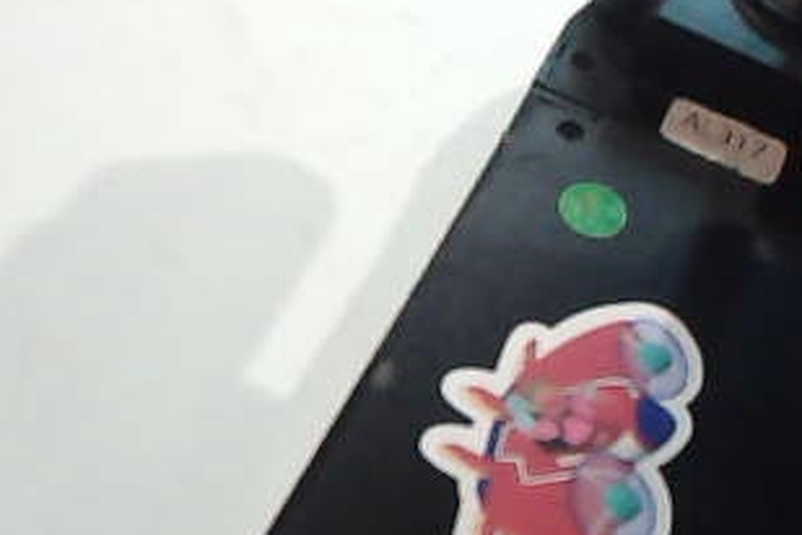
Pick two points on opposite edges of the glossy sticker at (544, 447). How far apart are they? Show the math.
Actual span ≈ 3.5 cm
Edge pixels: (421, 451), (683, 444)
Apparent span = √((683 - 421)² + (451 - 444)²) = 262 px
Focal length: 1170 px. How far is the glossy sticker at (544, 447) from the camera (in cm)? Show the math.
Distance from the camera = focal length × actual span / apparent span = 1170 × 3.5 / 262 = 15.6 cm
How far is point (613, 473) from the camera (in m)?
0.153
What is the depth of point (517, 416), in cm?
15.4
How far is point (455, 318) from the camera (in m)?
0.161
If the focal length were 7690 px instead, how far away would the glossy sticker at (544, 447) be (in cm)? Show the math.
Distance from the camera = focal length × actual span / apparent span = 7690 × 3.5 / 262 = 102.7 cm
